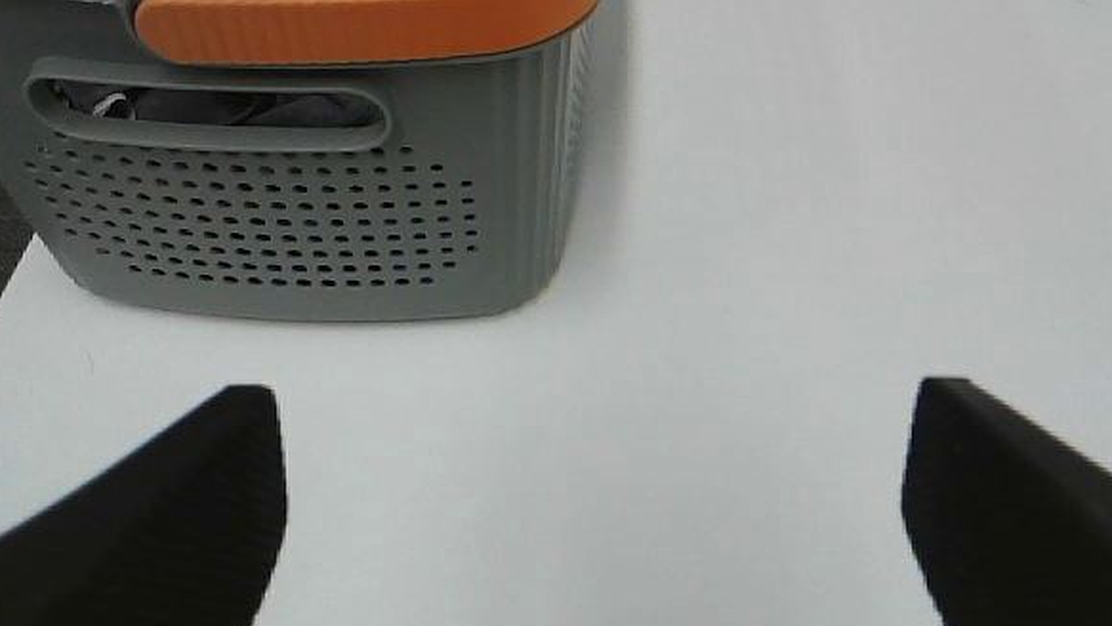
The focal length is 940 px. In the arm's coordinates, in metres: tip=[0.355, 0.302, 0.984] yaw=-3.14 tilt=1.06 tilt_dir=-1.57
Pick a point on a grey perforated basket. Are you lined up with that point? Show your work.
Grey perforated basket: at (313, 193)
Where the gripper would land, going straight down: below the picture
Offset right in the picture ≈ -0.101 m
Offset up in the picture ≈ 0.176 m
Picture right, in the arm's axes = (cos(yaw), sin(yaw)) = (cos(-3.14), sin(-3.14)) = (-1.000, -0.002)
Picture up, in the arm's axes = (-sin(yaw), cos(yaw)) = (0.002, -1.000)
Move = offset right · picture right + offset up · picture up = -0.101 · (-1.000, -0.002) + 0.176 · (0.002, -1.000) = (0.101, -0.176) m
Target = tip + move = (0.355, 0.302) + (0.101, -0.176) = (0.456, 0.126) m
Length of the move = √(0.101² + (-0.176)²) = 0.203 m
Lined up (within 0.02 m)? 0.203 ≥ 0.02, so no
